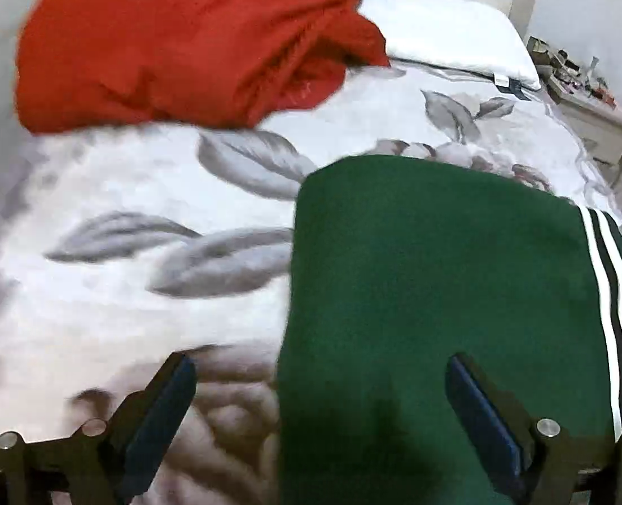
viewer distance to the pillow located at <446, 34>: 66 centimeters.
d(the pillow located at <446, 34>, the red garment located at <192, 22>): 58 centimeters.
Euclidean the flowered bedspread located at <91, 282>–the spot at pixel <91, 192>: 16 centimeters.
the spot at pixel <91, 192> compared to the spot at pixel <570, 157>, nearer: The spot at pixel <91, 192>.
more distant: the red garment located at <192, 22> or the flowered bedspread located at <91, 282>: The red garment.
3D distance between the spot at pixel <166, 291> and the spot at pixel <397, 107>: 48 centimeters.
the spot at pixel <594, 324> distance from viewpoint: 18 centimeters.
